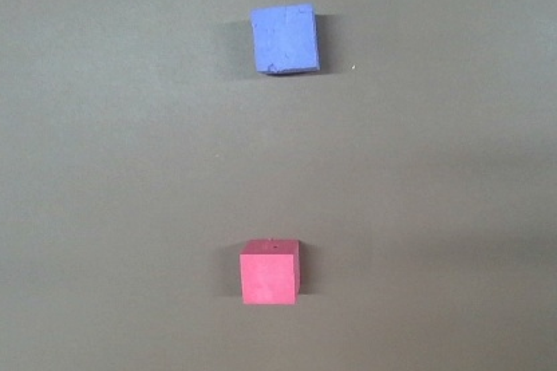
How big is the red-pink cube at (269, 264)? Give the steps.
Real span ≈ 7.5 cm
Edge pixels: (269, 240), (269, 304)
Span in the image = 304 - 240 = 64 px
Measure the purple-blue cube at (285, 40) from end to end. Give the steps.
Real span ≈ 6.5 cm
Edge pixels: (283, 5), (288, 74)
Span in the image = √((288 - 283)² + (74 - 5)²) = 69 px
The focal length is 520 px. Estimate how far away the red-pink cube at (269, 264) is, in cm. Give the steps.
Depth = focal length · real span / span in the image = 520 · 7.5 / 64 = 60.9 cm
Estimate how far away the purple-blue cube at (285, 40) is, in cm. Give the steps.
Depth = focal length · real span / span in the image = 520 · 6.5 / 69 = 49.0 cm
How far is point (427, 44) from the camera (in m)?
0.56
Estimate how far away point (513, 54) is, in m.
0.56
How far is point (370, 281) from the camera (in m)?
0.64
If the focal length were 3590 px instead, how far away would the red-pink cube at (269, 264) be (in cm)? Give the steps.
Depth = focal length · real span / span in the image = 3590 · 7.5 / 64 = 420.7 cm
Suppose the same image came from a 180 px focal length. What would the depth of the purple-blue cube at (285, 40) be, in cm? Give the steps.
Depth = focal length · real span / span in the image = 180 · 6.5 / 69 = 17.0 cm
